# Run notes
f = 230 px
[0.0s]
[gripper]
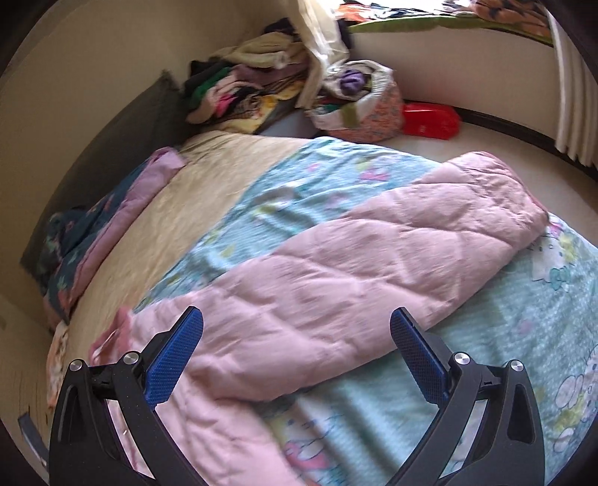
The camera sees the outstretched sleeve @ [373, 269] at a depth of 21.0 centimetres.
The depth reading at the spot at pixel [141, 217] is 85.4 centimetres.
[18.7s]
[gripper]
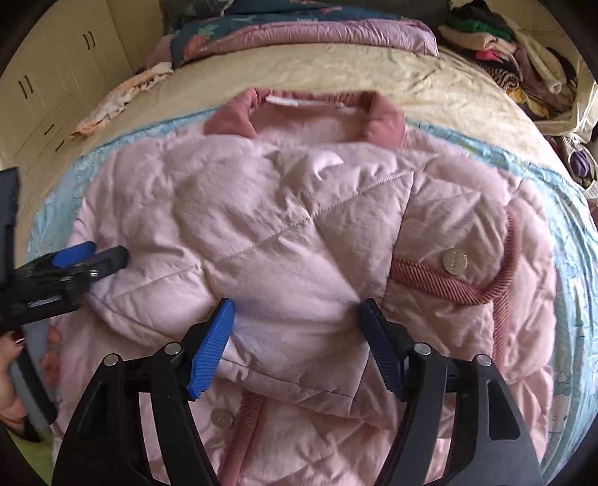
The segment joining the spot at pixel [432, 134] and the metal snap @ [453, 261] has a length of 26.5 centimetres.
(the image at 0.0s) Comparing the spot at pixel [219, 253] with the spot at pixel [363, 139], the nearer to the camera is the spot at pixel [219, 253].
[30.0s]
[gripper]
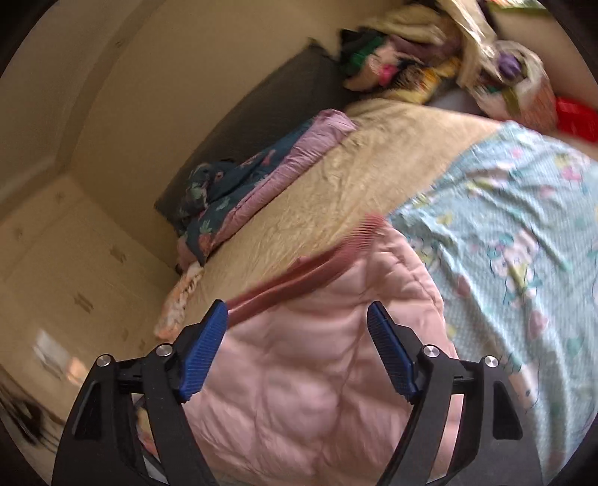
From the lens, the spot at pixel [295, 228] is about 73.5 centimetres away.
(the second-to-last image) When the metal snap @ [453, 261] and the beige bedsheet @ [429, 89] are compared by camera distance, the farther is the beige bedsheet.
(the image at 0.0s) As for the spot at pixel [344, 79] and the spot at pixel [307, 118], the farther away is the spot at pixel [307, 118].
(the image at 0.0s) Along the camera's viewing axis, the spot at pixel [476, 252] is 16.1 centimetres out.
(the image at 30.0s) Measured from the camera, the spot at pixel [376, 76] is 102.1 centimetres away.
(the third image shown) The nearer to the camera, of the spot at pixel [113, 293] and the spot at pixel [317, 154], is the spot at pixel [317, 154].
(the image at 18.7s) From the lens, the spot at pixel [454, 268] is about 9.6 centimetres away.
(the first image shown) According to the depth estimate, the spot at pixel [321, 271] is 23.5 centimetres from the camera.
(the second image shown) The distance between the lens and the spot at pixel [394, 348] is 7.1 centimetres.
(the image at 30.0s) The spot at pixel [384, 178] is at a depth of 55.3 centimetres.
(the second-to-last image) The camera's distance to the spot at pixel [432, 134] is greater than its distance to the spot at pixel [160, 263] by 15.4 centimetres.
